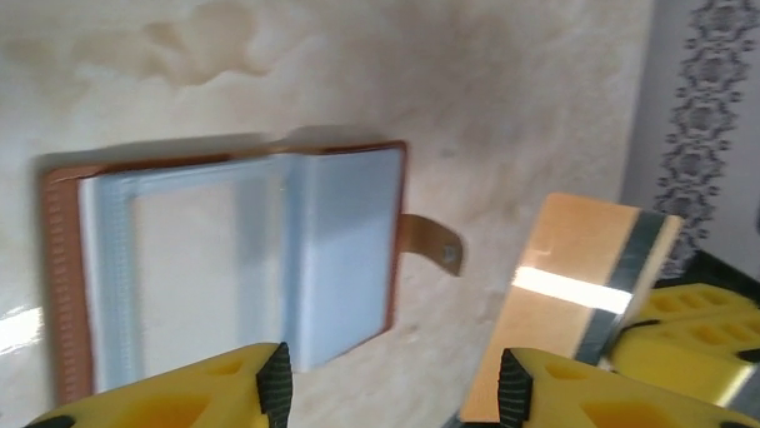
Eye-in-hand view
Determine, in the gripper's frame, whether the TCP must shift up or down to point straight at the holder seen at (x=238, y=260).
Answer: down
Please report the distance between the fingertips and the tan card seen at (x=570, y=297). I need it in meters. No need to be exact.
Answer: 0.08
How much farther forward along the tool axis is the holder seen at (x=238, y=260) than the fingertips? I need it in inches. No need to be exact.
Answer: 3
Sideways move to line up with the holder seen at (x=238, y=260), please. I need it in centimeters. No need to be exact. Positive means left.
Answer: 6
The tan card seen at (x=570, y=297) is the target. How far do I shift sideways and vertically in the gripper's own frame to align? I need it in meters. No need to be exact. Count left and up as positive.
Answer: -0.06, -0.03
